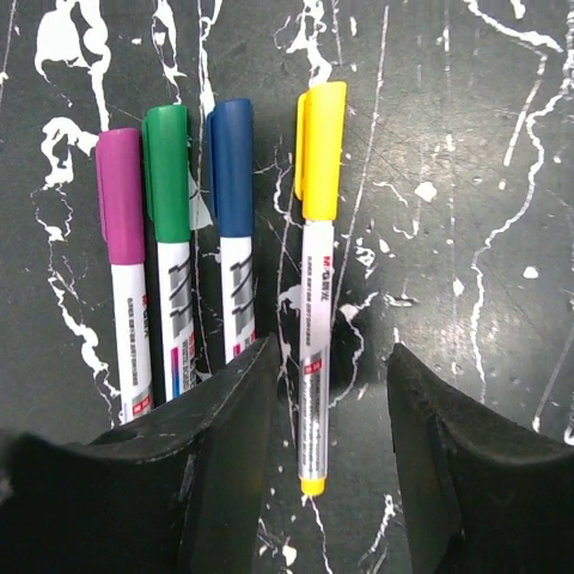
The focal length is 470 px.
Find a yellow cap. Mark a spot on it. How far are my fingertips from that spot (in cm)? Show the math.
Where the fingertips would meet: pixel (330, 349), depth ≈ 14.9 cm
Yellow cap: pixel (322, 104), depth ≈ 14.0 cm
Forward = object depth - fingertip depth = 14.0 - 14.9 = -0.9 cm
Right of the fingertips ≈ -0.2 cm
Down from the fingertips ≈ -7.4 cm
Total distance = sqrt(forward^2 + right^2 + down^2) = sqrt((-0.9)^2 + (-0.2)^2 + (-7.4)^2) = 7.5 cm
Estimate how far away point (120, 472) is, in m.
0.04
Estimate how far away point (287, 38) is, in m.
0.14
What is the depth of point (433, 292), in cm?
16.7
